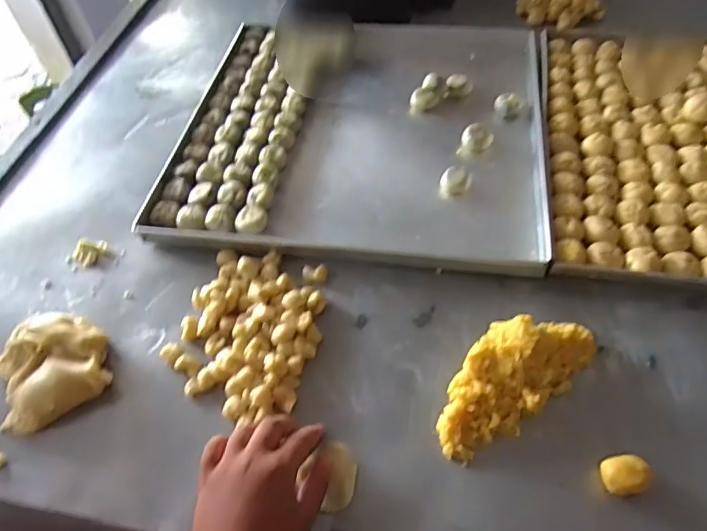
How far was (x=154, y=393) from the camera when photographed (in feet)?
1.803

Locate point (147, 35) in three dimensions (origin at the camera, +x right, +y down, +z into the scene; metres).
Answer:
(-0.391, -0.437, 0.989)

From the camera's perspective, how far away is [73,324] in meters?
0.567

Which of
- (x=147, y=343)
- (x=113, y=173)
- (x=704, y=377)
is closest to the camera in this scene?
(x=704, y=377)

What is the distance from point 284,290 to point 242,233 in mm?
103

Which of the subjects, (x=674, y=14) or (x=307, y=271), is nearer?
(x=307, y=271)

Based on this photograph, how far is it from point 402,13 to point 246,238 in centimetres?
65.4

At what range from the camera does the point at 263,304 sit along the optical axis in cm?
58.3

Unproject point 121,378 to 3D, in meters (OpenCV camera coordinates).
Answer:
(-0.252, 0.123, 0.568)

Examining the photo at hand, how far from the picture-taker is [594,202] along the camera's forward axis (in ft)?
2.089

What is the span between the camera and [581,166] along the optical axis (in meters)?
0.688

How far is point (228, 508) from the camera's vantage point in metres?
0.408

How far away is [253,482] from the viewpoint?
416 mm

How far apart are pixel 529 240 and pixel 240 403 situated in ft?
1.271

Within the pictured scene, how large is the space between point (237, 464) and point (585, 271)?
1.383 feet

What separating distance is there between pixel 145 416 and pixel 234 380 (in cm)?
10.2

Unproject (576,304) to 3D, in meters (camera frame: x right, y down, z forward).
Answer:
(0.250, 0.044, 0.584)

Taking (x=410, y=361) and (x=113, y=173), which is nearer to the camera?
(x=410, y=361)

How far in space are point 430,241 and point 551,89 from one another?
326 mm

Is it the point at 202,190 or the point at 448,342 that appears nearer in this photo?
the point at 448,342

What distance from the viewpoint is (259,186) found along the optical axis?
0.693m

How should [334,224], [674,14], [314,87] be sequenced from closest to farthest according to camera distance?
[334,224], [314,87], [674,14]

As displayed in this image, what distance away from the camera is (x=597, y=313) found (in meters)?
0.573
